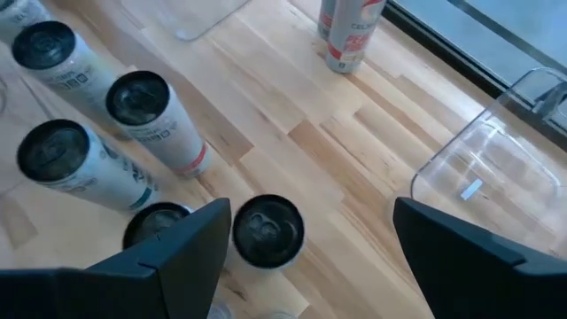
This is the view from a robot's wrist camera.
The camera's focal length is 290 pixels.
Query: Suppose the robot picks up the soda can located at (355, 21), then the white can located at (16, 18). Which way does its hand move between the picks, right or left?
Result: Left
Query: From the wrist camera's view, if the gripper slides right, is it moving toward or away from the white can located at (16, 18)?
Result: Away from
